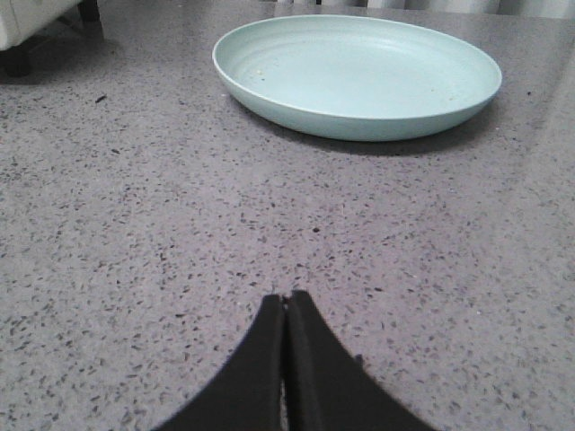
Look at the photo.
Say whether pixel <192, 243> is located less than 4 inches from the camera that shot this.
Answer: No
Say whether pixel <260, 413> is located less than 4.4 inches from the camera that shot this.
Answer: Yes
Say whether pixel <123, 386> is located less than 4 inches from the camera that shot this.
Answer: No
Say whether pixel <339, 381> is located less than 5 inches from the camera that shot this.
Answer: Yes
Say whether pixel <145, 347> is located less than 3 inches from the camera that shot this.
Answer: No
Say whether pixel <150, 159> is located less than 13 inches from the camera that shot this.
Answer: Yes
